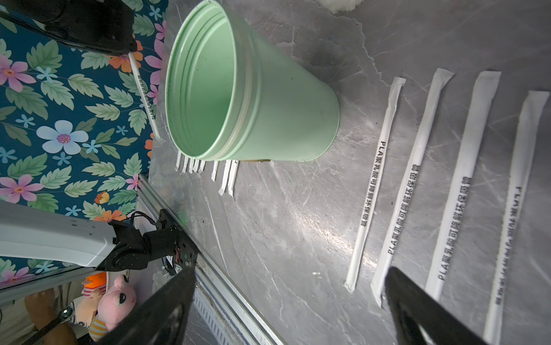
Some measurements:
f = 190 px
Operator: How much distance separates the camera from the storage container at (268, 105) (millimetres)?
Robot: 140
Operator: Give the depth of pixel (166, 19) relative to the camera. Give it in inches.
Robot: 23.3
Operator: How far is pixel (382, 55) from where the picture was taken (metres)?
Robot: 0.209
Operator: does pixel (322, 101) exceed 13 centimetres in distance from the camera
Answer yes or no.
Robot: yes
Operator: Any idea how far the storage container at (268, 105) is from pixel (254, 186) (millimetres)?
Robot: 206
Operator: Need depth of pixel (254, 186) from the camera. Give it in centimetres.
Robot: 32.9
